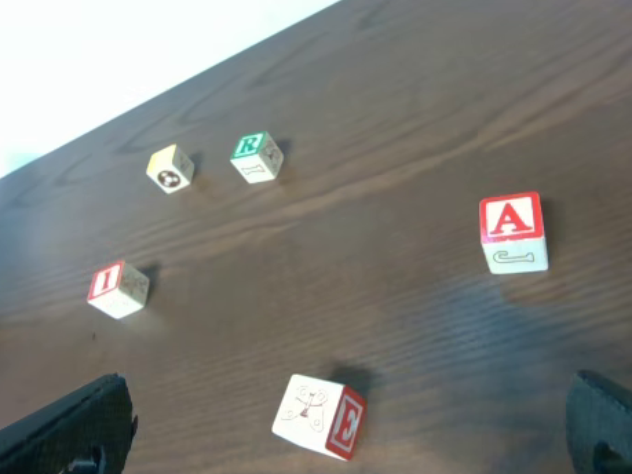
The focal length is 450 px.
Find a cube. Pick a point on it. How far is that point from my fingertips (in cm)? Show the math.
Where the fingertips would meet: at (340, 408), depth ~ 9.5 cm
Cube: at (320, 419), depth ~ 20.6 cm
Forward = object depth - fingertip depth = 20.6 - 9.5 = 11.1 cm
Right of the fingertips ~ -1.0 cm
Down from the fingertips ~ 4.6 cm
Distance = sqrt(forward**2 + right**2 + down**2) = sqrt(11.1**2 + (-1.0)**2 + 4.6**2) = 12.1 cm
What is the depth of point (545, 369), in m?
0.20
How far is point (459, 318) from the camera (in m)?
0.24
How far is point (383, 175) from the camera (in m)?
0.33
